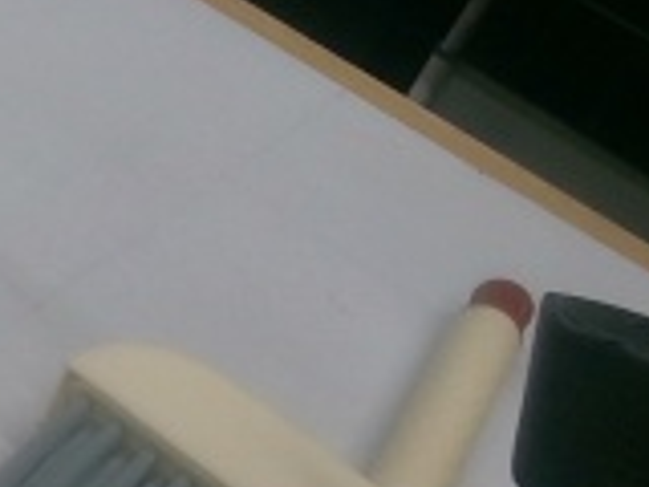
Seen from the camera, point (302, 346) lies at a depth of 28.0 centimetres.
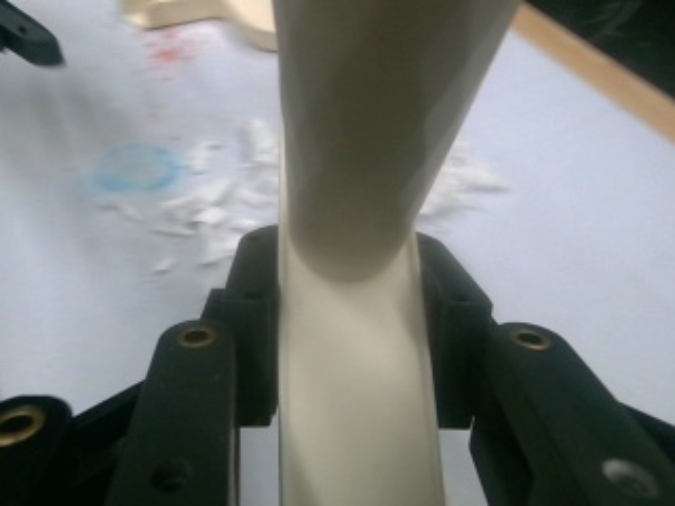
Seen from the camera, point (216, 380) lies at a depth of 6.2 centimetres.
